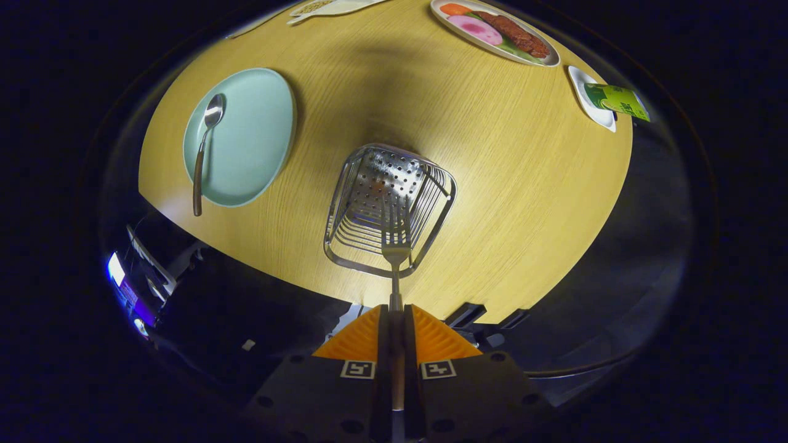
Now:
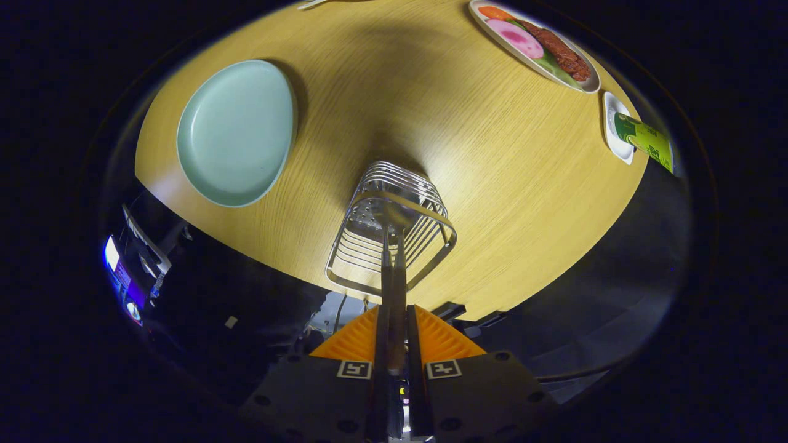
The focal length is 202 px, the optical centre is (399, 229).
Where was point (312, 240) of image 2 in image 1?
[315, 240]
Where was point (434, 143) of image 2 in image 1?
[423, 128]
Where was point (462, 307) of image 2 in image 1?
[482, 308]
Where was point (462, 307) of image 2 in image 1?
[481, 308]
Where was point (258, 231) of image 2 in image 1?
[261, 236]
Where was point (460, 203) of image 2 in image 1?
[460, 184]
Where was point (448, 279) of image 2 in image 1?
[462, 274]
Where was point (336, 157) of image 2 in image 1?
[333, 149]
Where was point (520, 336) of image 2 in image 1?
[547, 336]
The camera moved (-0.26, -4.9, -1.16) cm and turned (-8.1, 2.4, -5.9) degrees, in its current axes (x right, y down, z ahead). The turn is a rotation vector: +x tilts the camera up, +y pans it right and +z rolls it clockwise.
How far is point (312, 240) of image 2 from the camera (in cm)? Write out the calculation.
Same point in image 1: (315, 240)
Lens distortion: small
Corrected for the turn = (315, 240) rotated by (8.1, -2.4, 5.9) degrees = (305, 202)
Parallax in y = 202 - 240 = -38 px
Pixels from centre = 202 - 229 = -27 px
Depth = (focal length * move down - pixels from centre * move ahead) / parallax = (202 * (-4.9) - (-27) * (-1.16)) / (-38) = (-989.8 - 31.32) / (-38) = -1021.12 / (-38) = 26.9 cm
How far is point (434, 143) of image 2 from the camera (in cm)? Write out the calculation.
Same point in image 1: (423, 128)
Lens distortion: too large to triangulate
Depth by eye ~ 18.1 cm
